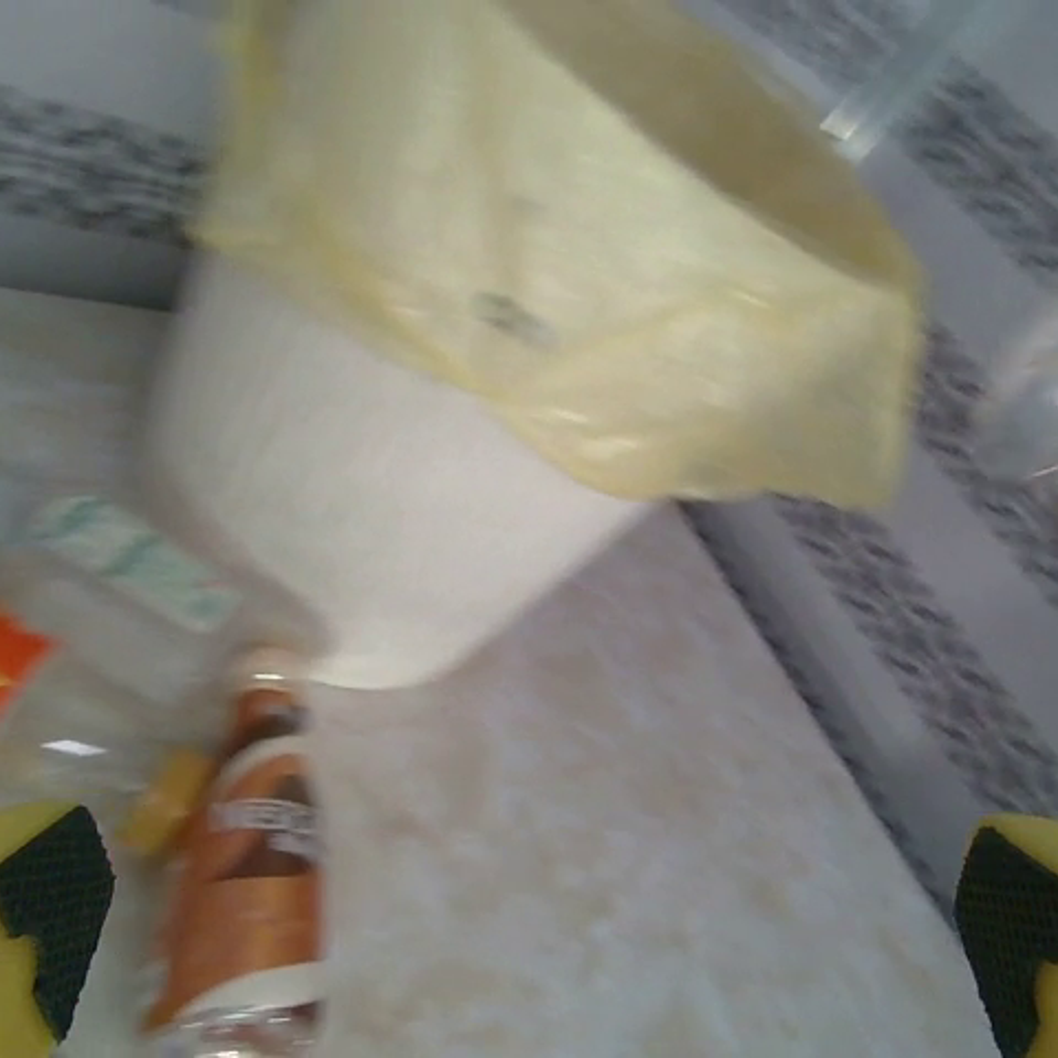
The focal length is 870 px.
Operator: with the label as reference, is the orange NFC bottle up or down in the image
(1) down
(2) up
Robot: 1
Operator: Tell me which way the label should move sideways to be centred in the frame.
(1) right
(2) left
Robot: 1
